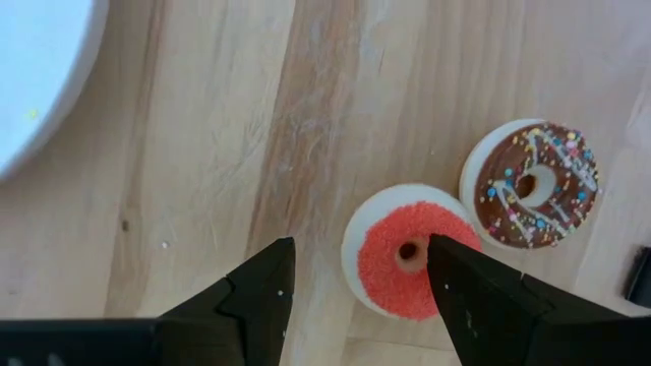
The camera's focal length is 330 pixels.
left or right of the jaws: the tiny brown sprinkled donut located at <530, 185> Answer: Right.
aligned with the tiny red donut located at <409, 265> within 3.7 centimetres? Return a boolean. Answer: True
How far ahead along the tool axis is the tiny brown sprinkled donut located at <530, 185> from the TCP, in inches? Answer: 0.8 inches.
